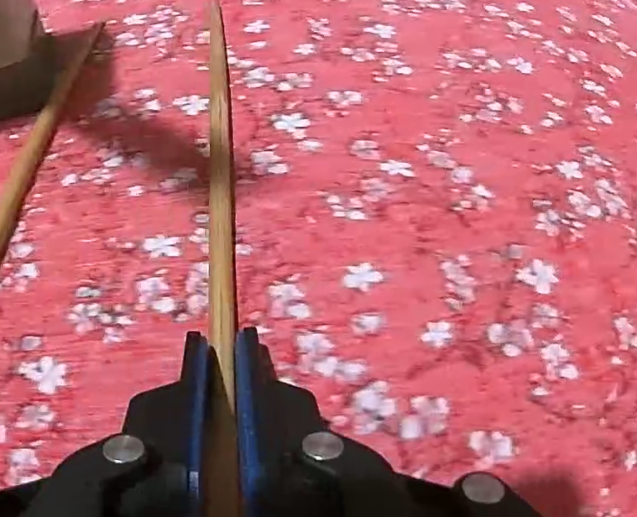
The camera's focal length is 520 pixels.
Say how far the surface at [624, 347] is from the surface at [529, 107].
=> 0.10 m
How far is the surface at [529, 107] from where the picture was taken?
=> 0.19 m
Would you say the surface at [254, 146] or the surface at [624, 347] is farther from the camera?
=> the surface at [254, 146]
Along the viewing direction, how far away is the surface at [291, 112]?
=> 0.18 m
